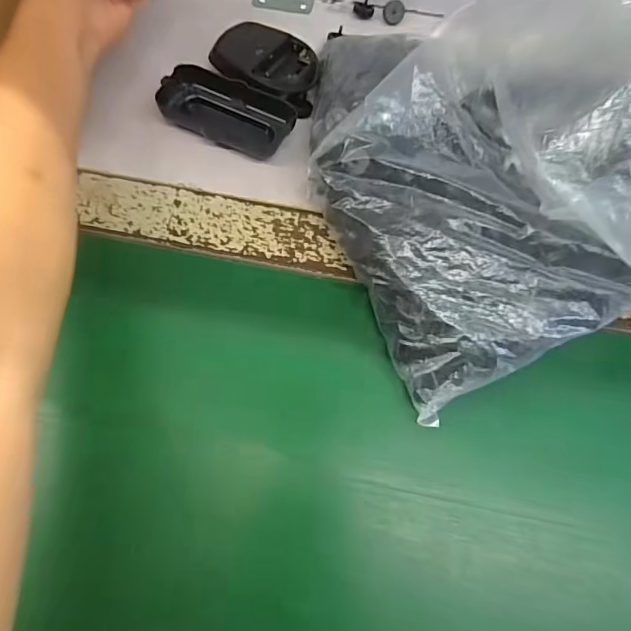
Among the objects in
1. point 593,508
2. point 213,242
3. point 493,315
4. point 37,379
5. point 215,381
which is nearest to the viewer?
point 37,379

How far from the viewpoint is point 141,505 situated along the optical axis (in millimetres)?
335

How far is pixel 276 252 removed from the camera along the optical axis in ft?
1.05

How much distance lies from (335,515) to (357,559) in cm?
3.4

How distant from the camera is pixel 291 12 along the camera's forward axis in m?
0.41

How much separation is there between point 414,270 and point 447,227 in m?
0.03

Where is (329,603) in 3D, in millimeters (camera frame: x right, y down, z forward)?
(8, 216, 360)

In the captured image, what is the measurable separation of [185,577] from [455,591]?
7.67 inches

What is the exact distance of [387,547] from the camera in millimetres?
366

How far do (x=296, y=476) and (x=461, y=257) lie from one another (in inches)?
8.95

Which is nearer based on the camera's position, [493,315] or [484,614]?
[493,315]

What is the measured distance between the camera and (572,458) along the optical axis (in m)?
0.58

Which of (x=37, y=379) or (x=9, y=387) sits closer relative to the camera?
(x=9, y=387)

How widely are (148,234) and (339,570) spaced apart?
299 millimetres

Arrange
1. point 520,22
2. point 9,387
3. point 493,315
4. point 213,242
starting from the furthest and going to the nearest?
point 520,22, point 213,242, point 493,315, point 9,387

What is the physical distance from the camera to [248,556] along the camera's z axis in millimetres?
365

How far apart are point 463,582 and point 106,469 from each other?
265 mm

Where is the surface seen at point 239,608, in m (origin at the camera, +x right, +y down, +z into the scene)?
(-0.060, 0.218, 0.352)

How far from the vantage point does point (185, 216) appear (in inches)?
12.72

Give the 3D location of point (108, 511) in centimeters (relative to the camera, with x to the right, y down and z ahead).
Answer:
(-15.0, 13.9, 32.0)

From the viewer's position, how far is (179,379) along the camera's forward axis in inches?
14.10

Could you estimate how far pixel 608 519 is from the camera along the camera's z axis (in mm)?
554

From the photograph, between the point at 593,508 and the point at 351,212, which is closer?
the point at 351,212
